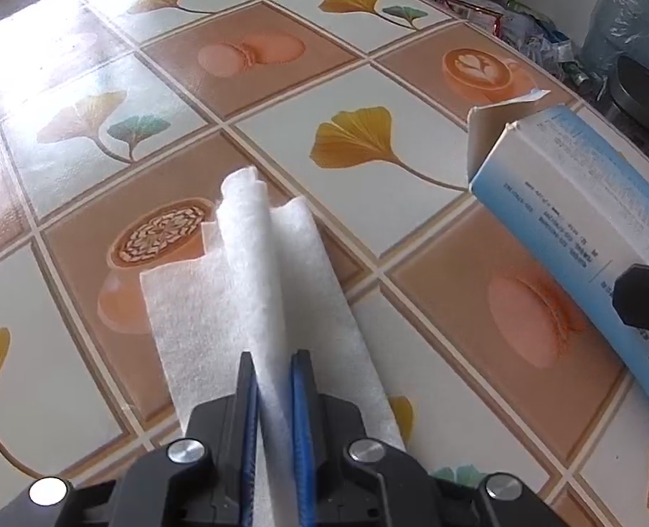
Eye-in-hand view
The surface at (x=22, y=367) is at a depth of 0.126 m.
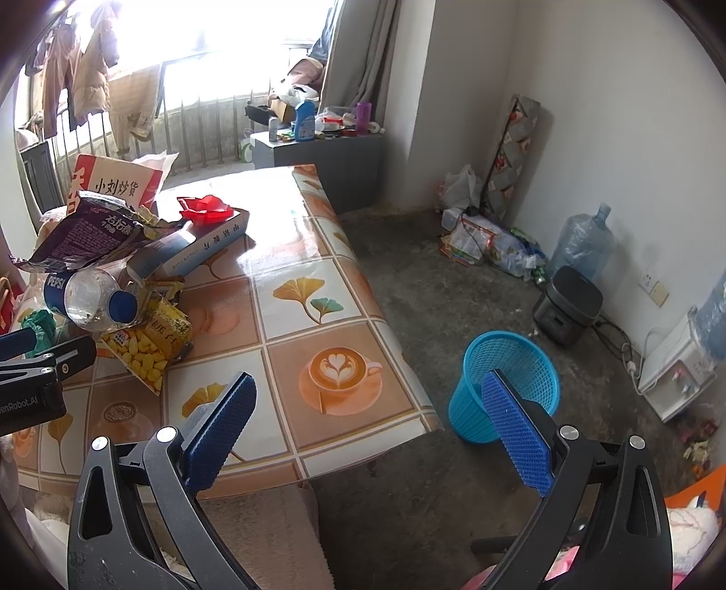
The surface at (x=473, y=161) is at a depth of 1.390 m.
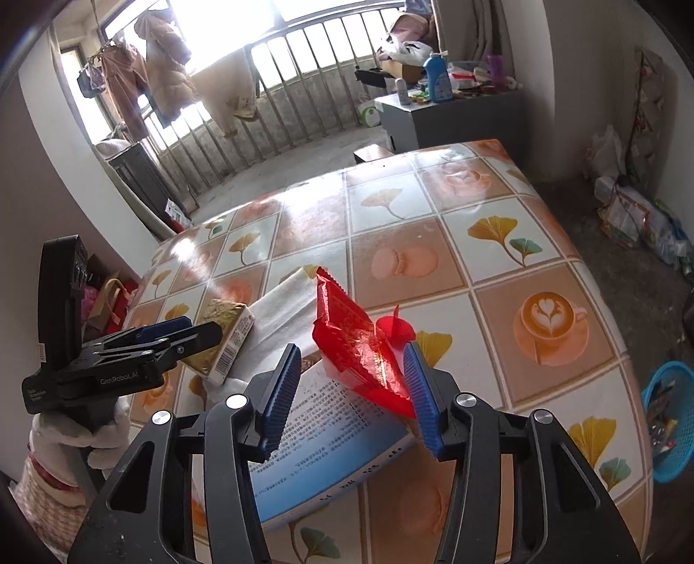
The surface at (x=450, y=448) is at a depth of 0.061 m.
